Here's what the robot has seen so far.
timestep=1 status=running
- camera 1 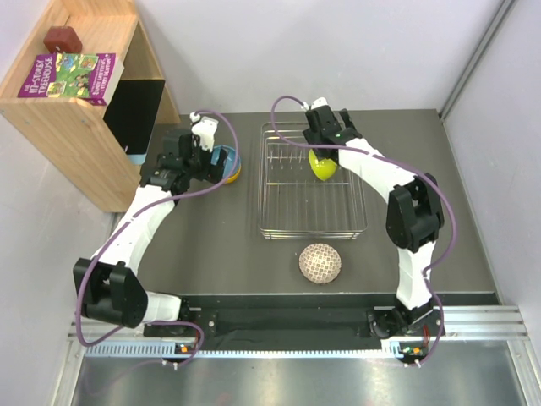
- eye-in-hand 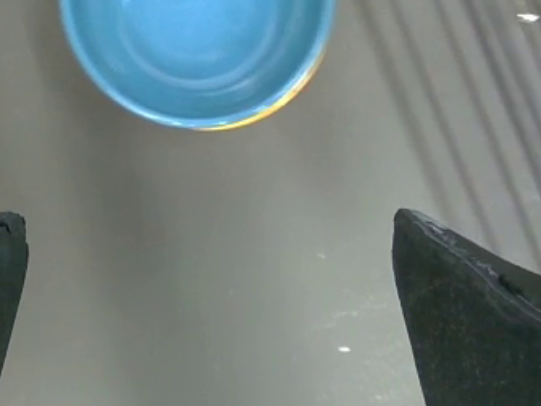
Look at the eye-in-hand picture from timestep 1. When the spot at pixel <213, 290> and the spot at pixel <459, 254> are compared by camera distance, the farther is the spot at pixel <213, 290>.
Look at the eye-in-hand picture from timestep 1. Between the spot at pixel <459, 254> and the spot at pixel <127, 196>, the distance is 26 cm.
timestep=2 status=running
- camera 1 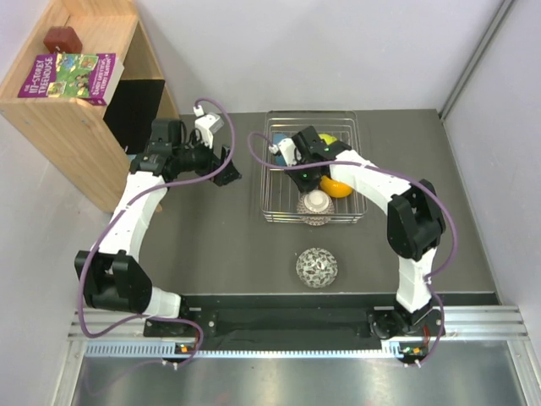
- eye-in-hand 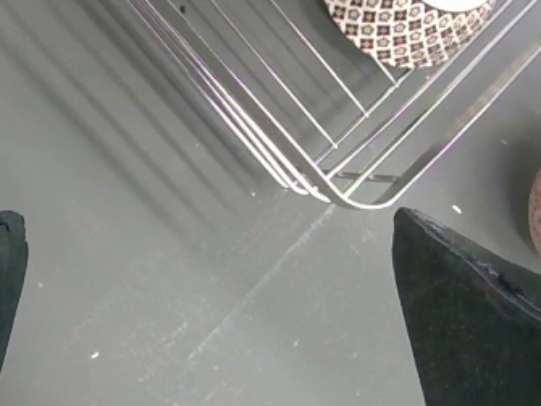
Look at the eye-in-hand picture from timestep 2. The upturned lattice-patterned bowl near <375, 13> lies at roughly 36 cm from the camera.
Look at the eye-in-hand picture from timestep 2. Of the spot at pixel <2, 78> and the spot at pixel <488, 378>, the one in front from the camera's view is the spot at pixel <488, 378>.
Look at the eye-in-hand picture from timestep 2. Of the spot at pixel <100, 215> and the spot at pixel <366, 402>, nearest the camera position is the spot at pixel <100, 215>.
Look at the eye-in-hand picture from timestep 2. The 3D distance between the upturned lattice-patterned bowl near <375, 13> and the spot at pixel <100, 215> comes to 20 cm.
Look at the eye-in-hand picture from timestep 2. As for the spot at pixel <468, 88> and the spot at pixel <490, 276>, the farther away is the spot at pixel <468, 88>.
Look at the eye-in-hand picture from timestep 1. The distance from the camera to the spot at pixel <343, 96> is 34 cm.
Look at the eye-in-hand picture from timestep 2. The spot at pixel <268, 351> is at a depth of 39 cm.
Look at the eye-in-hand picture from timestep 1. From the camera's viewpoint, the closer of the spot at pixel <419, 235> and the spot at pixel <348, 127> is the spot at pixel <419, 235>.
